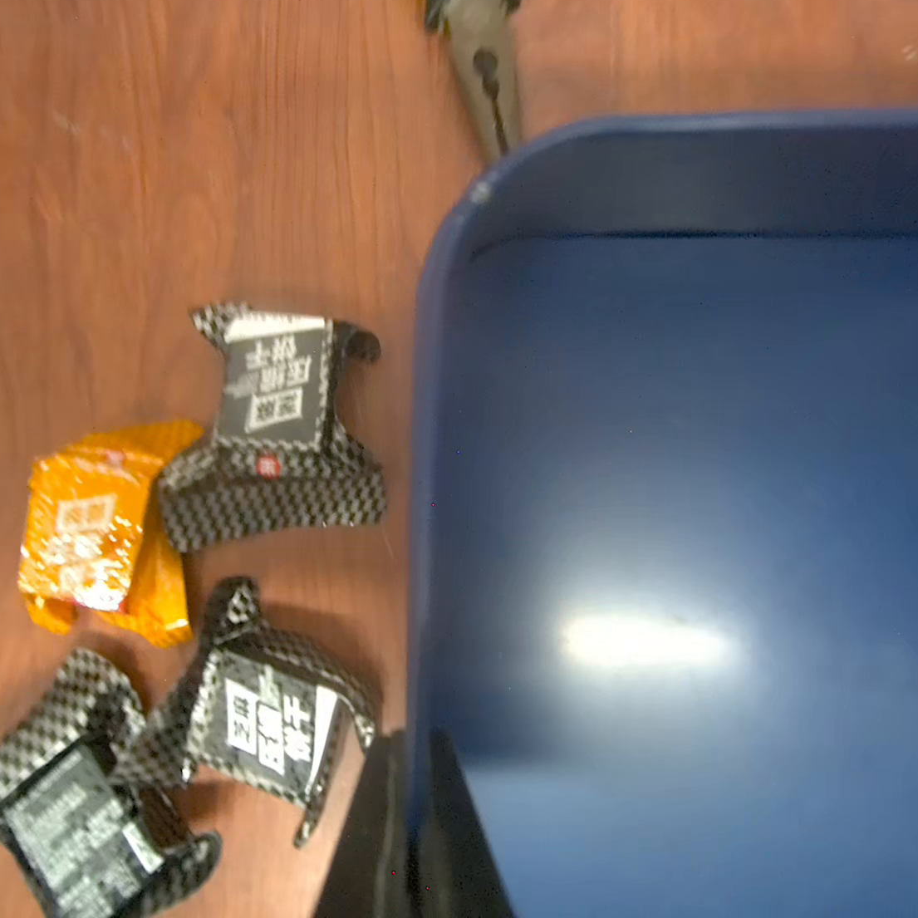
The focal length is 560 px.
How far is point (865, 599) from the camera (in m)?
0.15
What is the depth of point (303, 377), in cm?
17.3
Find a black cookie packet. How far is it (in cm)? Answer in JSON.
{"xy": [278, 469], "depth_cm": 17.5}
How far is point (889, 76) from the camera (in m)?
0.20
